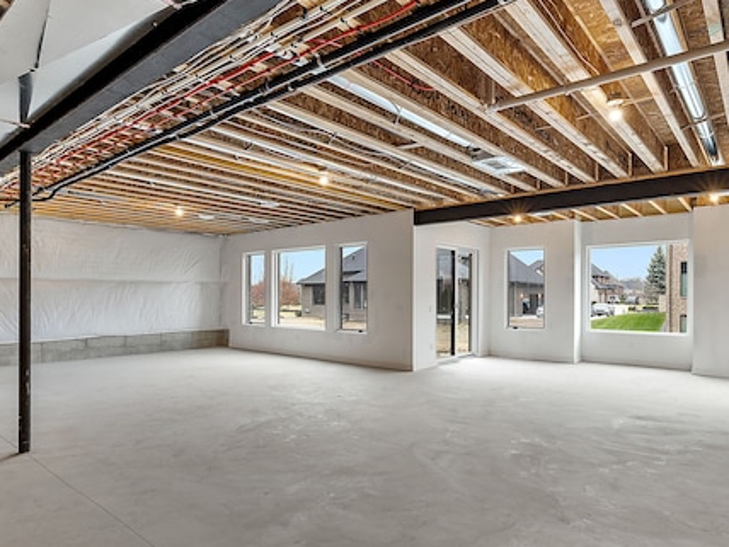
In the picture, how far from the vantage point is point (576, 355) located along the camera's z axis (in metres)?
7.86

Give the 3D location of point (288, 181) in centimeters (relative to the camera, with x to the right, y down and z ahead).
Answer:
(-84, -102, 551)

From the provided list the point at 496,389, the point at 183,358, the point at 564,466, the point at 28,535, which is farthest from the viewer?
the point at 183,358

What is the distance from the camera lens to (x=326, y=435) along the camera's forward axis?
155 inches

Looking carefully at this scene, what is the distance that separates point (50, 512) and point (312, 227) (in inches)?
256

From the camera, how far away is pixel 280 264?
9.47 metres

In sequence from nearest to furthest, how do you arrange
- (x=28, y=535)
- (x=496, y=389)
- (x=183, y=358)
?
1. (x=28, y=535)
2. (x=496, y=389)
3. (x=183, y=358)

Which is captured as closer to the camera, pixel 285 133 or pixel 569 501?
pixel 569 501

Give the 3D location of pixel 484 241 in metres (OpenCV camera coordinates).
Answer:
(2.20, -0.57, 8.81)

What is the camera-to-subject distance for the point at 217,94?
10.7 feet

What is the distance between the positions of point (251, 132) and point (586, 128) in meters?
2.82

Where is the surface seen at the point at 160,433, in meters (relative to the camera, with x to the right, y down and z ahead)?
(-1.71, 1.35, 4.02)

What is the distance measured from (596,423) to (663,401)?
1.42 metres

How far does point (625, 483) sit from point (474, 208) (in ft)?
14.3

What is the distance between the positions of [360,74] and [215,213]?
209 inches

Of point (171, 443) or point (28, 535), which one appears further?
point (171, 443)

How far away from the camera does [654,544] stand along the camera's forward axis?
2182mm

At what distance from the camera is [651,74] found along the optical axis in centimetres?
303

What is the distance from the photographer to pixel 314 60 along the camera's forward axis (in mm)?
2639

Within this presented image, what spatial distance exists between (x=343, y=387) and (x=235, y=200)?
2.92m

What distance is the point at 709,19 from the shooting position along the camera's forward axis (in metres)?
2.40

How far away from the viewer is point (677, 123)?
3687 millimetres

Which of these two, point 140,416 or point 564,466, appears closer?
point 564,466
